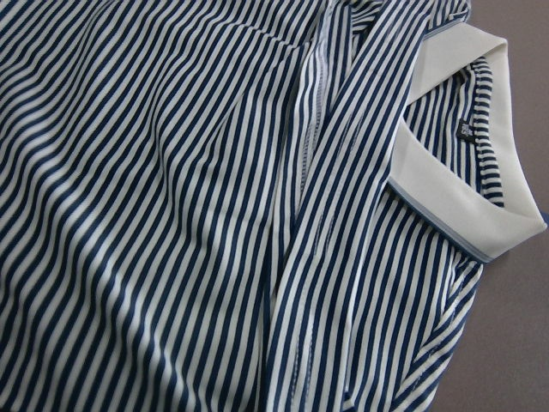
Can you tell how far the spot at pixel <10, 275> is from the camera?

18.0 centimetres.

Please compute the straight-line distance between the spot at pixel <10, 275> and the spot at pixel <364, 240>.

17.2 centimetres.

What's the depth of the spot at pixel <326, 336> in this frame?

19.4 centimetres.

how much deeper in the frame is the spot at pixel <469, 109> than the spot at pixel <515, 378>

6.8 centimetres.

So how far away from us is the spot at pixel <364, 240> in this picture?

21.3 centimetres.

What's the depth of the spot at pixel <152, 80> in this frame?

23.9 centimetres.

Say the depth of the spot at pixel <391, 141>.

24.1 centimetres.

